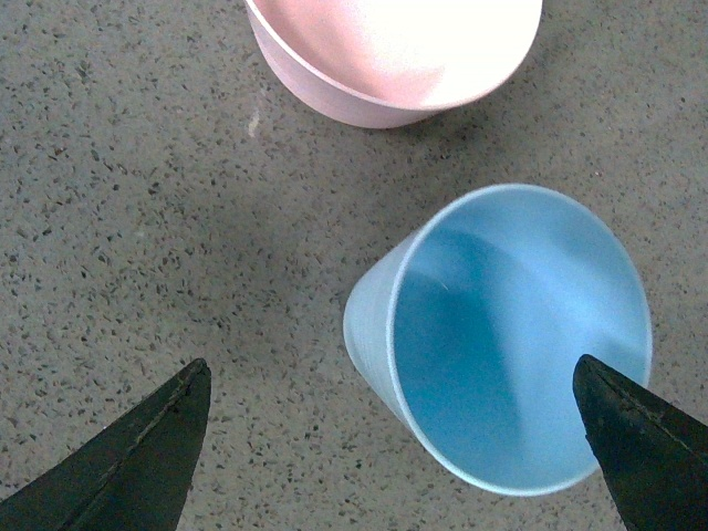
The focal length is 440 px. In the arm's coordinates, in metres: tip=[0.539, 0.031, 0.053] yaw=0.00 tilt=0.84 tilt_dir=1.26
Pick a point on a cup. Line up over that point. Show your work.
Cup: pixel (470, 325)
Going straight down, the gripper lands at: (388, 369)
Gap right in the picture ≈ 0.065 m
Gap up in the picture ≈ 0.022 m
Picture right, in the arm's axes = (cos(yaw), sin(yaw)) = (cos(0.00), sin(0.00)) = (1.000, 0.000)
Picture up, in the arm's axes = (-sin(yaw), cos(yaw)) = (0.000, 1.000)
Move = gap right * picture right + gap up * picture up = 0.065 * (1.000, 0.000) + 0.022 * (0.000, 1.000) = (0.065, 0.022) m
Target = tip + move = (0.539, 0.031) + (0.065, 0.022) = (0.604, 0.053) m
Distance to move = sqrt(0.065^2 + 0.022^2) = 0.069 m
Already lined up (within 0.02 m)? 0.069 >= 0.02, so no
